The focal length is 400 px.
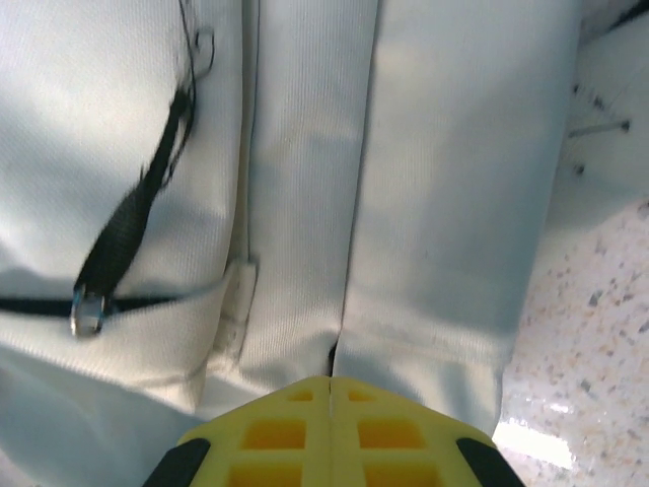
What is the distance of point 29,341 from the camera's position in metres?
0.099

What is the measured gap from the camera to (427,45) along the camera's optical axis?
0.355 ft

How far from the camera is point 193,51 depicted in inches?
3.99

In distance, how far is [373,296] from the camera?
12.4 cm

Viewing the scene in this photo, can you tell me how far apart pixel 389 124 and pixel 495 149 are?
0.030 metres

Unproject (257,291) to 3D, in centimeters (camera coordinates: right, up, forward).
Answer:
(-2.2, -1.4, 12.4)

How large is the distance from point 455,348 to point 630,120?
0.289 ft

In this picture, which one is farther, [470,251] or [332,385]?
[470,251]

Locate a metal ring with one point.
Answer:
(88, 317)

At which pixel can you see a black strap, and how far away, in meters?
(132, 228), 0.102 meters

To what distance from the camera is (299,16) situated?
0.340ft

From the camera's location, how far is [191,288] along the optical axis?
10.8 centimetres

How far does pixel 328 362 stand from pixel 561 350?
0.084m

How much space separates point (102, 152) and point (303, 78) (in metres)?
0.059

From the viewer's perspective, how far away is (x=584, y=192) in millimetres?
129

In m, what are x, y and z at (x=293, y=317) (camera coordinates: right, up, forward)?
(-0.010, -0.022, 0.125)

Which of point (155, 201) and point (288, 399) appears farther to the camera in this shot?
point (155, 201)

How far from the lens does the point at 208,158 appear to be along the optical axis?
0.352ft
